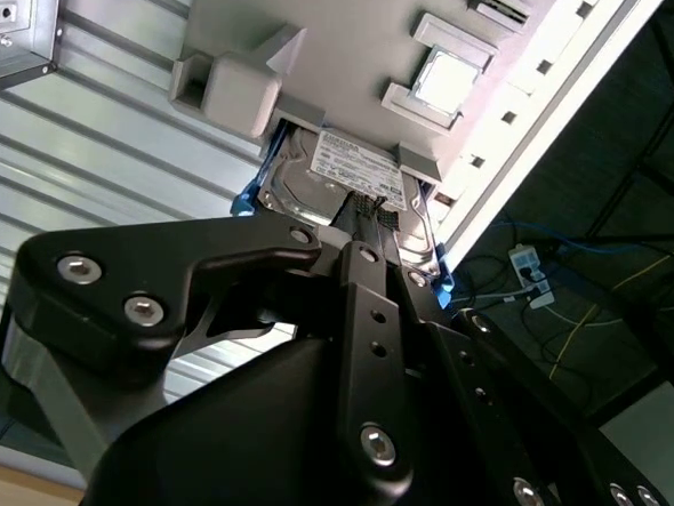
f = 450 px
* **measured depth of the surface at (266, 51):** 0.223 meters
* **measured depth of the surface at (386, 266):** 0.132 meters
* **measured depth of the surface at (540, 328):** 1.462 meters
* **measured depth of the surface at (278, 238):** 0.108 meters
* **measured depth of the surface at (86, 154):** 0.371 meters
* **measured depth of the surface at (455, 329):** 0.119 meters
